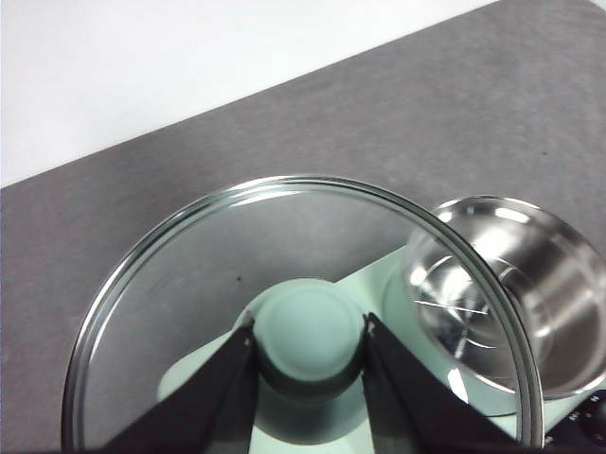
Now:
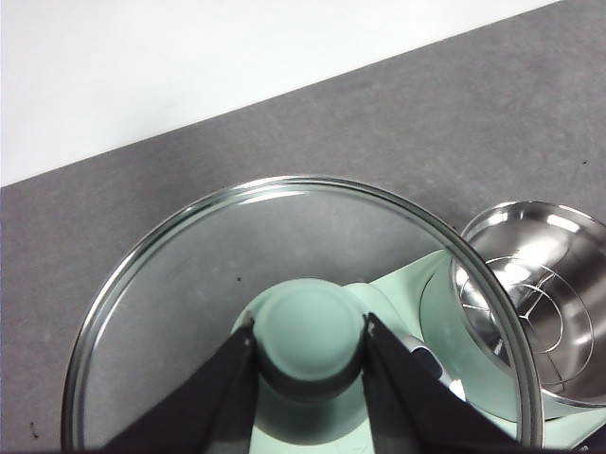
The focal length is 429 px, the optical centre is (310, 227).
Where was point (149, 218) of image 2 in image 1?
[106, 232]
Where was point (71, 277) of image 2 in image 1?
[27, 297]
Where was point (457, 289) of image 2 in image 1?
[412, 287]
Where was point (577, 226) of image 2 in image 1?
[527, 218]
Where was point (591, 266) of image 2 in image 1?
[545, 257]
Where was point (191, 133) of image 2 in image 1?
[149, 142]
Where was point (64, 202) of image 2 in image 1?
[18, 220]
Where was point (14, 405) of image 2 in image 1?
out of view
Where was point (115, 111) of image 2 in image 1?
[66, 123]
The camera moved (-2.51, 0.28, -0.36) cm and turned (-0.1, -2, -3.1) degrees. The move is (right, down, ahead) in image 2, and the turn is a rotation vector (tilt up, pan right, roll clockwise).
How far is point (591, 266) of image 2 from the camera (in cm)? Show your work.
In image 1: (545, 257)
Lens distortion: small
Without the rotation = (545, 257) rotated by (0.1, 2, 3.1) degrees = (563, 270)
Shift in x = 563 - 591 = -28 px
Pixels from centre = 563 - 310 = 253 px
Depth = (focal length * move right - pixels from centre * move ahead) / shift = (429 * (-2.51) - 253 * (-0.36)) / (-28) = (-1076.79 - (-91.08)) / (-28) = -985.71 / (-28) = 35.2 cm
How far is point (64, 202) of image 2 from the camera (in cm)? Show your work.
In image 1: (18, 220)
Lens distortion: small
Without the rotation = (18, 220) rotated by (0.1, 2, 3.1) degrees = (40, 204)
Shift in x = 40 - 64 = -24 px
Pixels from centre = 40 - 310 = -270 px
Depth = (focal length * move right - pixels from centre * move ahead) / shift = (429 * (-2.51) - (-270) * (-0.36)) / (-24) = (-1076.79 - 97.2) / (-24) = -1173.99 / (-24) = 48.9 cm
